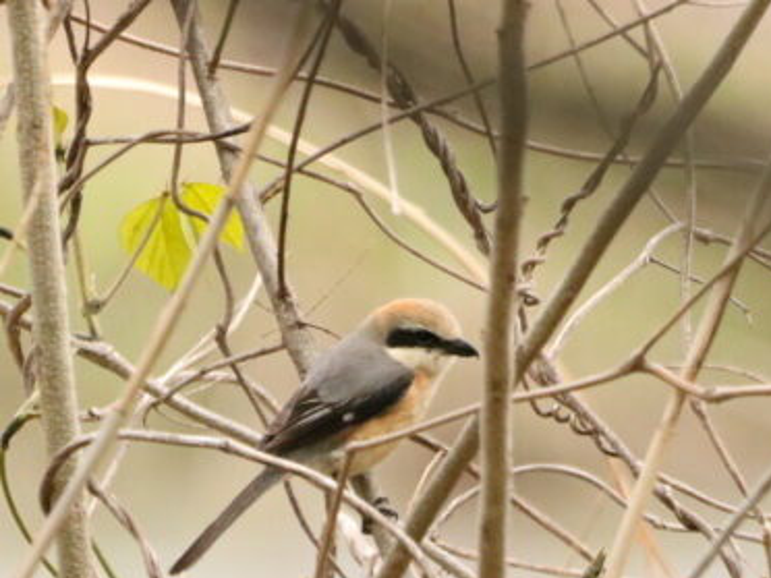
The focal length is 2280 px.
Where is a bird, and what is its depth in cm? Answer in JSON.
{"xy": [353, 400], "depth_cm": 103.2}
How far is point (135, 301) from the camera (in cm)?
120.9
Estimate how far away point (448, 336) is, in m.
1.051
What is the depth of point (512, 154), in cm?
50.6
